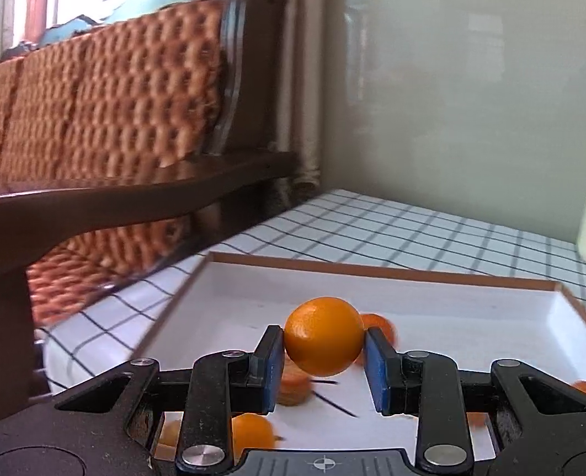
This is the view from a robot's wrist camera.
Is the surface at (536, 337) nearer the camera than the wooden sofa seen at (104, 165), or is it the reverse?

the surface at (536, 337)

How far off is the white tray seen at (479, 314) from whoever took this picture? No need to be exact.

approx. 344 millimeters

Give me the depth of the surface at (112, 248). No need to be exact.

approx. 770 millimeters

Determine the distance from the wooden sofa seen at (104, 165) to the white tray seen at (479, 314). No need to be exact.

approx. 735 millimeters

